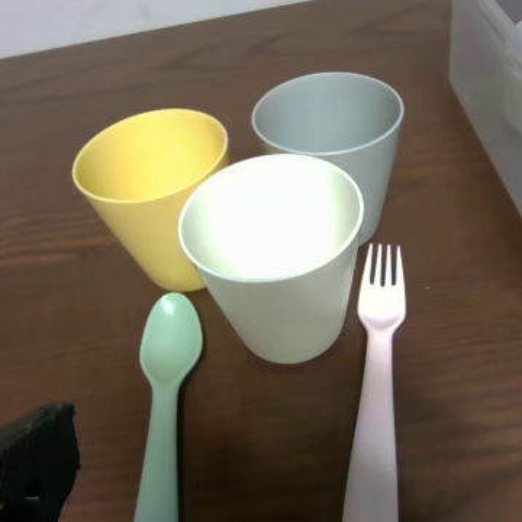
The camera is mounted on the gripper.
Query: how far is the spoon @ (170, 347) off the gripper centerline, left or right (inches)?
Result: 2.6 inches to the left, roughly.
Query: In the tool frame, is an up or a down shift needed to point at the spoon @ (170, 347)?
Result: The gripper should go down.
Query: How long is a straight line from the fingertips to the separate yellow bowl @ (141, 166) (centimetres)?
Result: 21.4 centimetres in a straight line.
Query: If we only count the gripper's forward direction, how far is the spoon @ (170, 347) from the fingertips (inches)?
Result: I'd say 5.2 inches.
